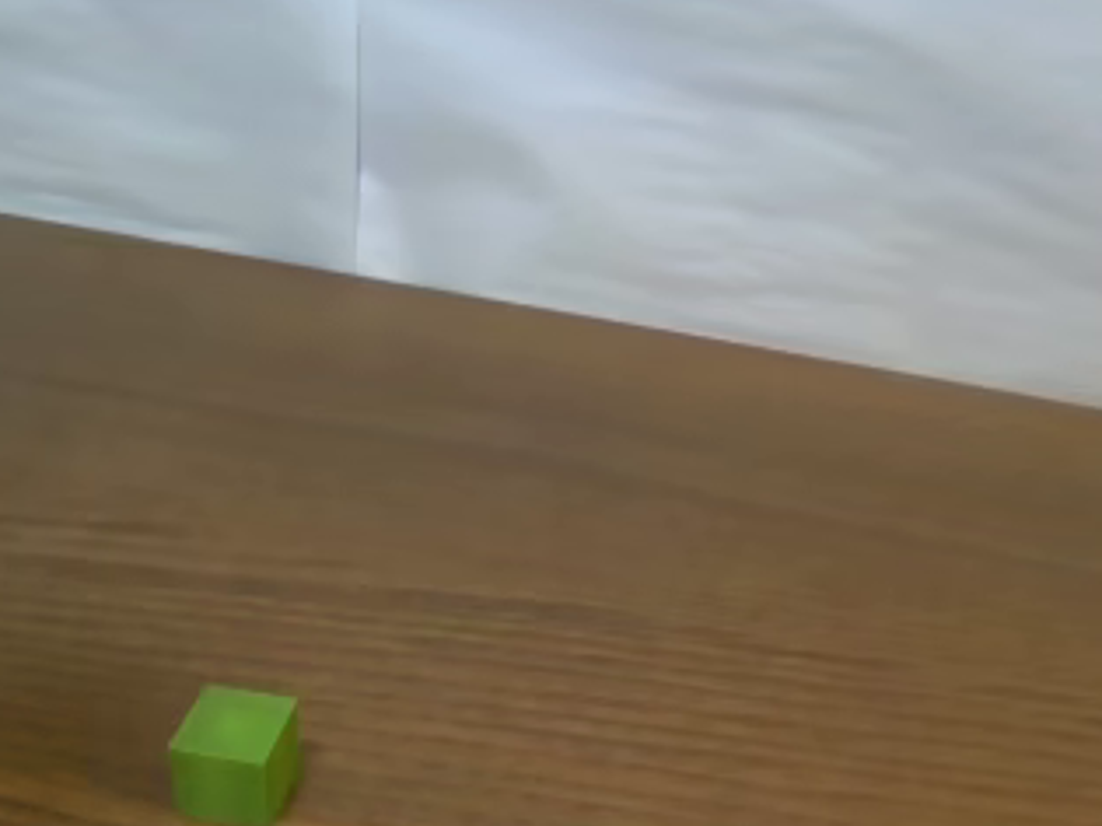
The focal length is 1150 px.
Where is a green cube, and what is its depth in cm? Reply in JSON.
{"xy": [232, 757], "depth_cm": 30.3}
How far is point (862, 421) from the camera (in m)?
0.581
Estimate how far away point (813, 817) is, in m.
0.345
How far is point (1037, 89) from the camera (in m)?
0.551
